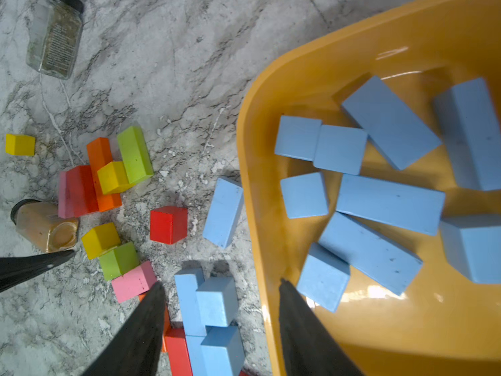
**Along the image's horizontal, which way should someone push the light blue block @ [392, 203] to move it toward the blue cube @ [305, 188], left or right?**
Left

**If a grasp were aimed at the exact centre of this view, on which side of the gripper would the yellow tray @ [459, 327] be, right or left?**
Right

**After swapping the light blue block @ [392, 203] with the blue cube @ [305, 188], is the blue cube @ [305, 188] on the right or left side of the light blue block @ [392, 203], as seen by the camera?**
Right

